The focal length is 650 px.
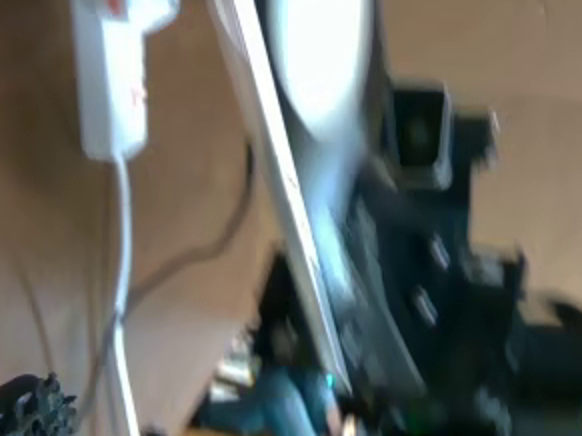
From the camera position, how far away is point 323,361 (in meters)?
0.225

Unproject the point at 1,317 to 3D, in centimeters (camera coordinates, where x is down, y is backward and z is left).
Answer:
(6.3, -44.2, 18.5)

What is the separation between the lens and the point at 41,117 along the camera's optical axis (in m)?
0.451

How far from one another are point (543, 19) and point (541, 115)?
0.119 m

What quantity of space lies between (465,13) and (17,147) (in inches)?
22.21

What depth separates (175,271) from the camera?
27.55 inches

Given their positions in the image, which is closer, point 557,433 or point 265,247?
point 557,433

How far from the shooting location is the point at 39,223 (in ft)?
1.531

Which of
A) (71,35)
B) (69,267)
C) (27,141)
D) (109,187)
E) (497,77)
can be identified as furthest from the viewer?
(497,77)

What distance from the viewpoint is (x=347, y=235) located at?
0.196m

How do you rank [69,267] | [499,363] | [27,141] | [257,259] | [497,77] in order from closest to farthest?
[499,363] → [27,141] → [69,267] → [497,77] → [257,259]

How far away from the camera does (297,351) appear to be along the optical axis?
263 mm

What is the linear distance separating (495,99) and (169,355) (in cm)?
49.7

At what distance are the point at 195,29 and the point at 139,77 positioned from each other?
17.6 cm

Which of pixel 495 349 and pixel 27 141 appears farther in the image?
pixel 27 141

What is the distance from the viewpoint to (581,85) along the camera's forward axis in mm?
767

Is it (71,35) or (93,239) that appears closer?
(71,35)

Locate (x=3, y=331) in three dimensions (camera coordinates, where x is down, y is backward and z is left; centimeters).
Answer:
(7.3, -44.6, 18.5)

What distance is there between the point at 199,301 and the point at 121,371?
0.191 meters

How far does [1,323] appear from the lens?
442 millimetres

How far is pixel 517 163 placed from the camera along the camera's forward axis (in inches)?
32.46

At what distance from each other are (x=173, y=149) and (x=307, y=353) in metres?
0.427

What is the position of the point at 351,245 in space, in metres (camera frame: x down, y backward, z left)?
(0.008, -0.198, -0.019)
